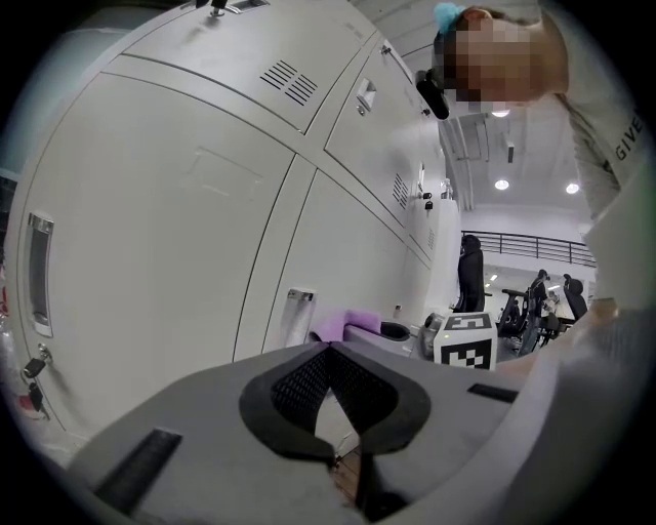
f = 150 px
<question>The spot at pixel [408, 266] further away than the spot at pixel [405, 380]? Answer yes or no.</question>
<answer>Yes</answer>
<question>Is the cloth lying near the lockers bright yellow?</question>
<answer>No, the cloth is purple.</answer>
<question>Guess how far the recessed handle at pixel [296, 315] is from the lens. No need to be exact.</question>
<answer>177 millimeters</answer>
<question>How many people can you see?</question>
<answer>There is one person in view.</answer>
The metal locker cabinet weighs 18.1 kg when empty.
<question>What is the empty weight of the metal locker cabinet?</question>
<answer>18.1 kg</answer>
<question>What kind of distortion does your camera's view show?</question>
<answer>Curved, fisheye-style distortion</answer>
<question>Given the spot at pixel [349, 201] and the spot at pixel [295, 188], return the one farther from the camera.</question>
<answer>The spot at pixel [349, 201]</answer>
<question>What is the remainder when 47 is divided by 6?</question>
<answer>The remainder is 5.</answer>
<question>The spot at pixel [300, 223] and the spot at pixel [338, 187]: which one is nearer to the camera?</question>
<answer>The spot at pixel [300, 223]</answer>
